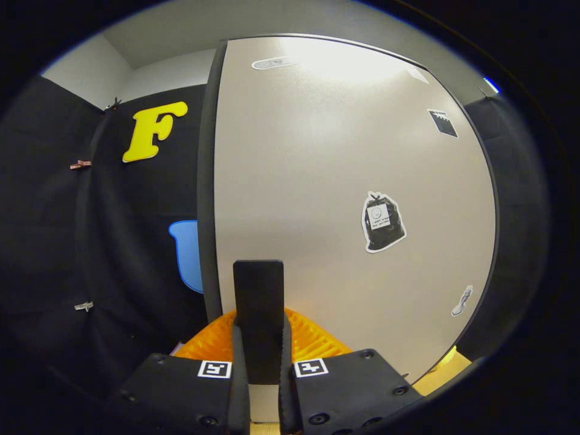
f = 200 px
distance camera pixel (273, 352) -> Roughly 10.7 centimeters from the viewpoint.
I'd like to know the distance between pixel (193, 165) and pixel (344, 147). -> ~63.0 centimeters
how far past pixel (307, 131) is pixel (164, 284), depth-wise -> Looks like 37.5 centimeters.
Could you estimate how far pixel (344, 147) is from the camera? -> Its depth is about 15.1 centimeters.
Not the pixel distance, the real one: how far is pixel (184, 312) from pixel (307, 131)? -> approx 72.9 centimeters
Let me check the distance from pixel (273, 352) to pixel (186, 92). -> ~105.5 centimeters
